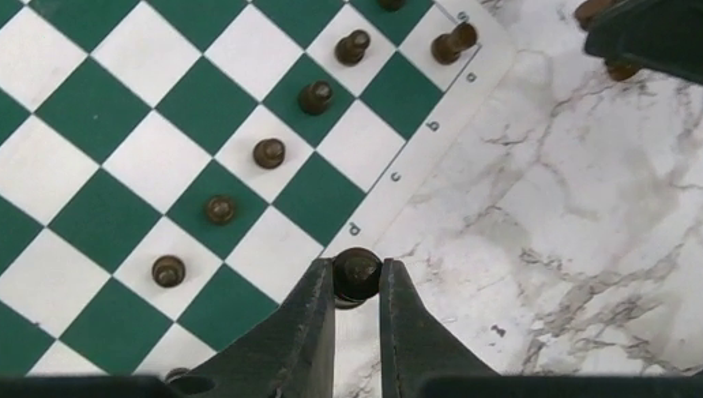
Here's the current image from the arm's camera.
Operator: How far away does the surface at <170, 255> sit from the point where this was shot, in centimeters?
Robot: 29.3 cm.
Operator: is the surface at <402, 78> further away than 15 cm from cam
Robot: Yes.
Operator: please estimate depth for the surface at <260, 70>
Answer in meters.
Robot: 0.309 m.
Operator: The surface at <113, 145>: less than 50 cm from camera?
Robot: Yes.
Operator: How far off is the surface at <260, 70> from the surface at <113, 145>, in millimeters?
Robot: 81 mm.
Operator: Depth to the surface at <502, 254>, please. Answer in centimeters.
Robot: 34.1 cm.
